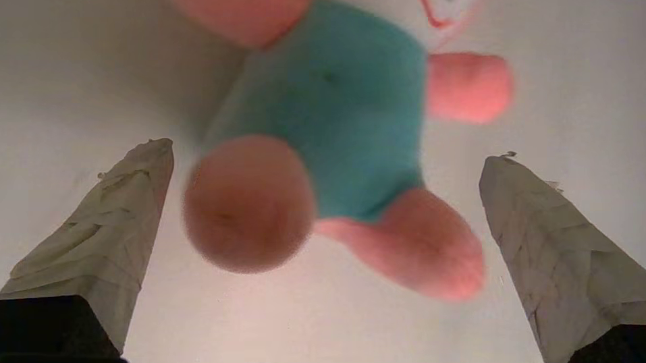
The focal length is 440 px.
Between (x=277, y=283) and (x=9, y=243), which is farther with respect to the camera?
(x=277, y=283)

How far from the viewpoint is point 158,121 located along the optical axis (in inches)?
8.20

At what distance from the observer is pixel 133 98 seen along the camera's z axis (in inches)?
7.92

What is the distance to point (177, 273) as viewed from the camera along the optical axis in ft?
0.70

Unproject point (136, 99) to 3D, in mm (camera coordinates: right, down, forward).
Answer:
(-89, -39, 202)

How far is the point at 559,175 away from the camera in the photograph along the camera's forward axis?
412 mm

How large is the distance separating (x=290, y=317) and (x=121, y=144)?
0.437 ft

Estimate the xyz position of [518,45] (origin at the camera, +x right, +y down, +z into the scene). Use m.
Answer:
(0.162, -0.114, 0.378)

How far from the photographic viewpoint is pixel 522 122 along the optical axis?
380 millimetres

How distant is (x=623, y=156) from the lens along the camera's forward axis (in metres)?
0.48

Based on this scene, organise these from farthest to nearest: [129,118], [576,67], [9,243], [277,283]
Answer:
[576,67] → [277,283] → [129,118] → [9,243]

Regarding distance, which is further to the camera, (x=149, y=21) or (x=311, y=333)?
(x=311, y=333)

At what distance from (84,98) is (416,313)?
24.8 centimetres

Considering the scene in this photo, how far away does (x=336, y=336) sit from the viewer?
272 millimetres

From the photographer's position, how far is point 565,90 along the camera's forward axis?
41.9cm

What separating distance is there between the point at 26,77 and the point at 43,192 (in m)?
0.05

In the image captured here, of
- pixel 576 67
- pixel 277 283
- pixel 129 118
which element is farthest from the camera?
pixel 576 67

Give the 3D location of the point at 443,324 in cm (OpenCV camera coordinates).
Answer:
(8.6, 10.4, 32.7)

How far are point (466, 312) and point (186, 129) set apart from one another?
0.821 ft

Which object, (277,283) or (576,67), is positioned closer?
(277,283)

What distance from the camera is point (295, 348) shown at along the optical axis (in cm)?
25.5

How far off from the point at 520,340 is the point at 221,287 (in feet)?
0.91

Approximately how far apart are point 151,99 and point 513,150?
0.29m
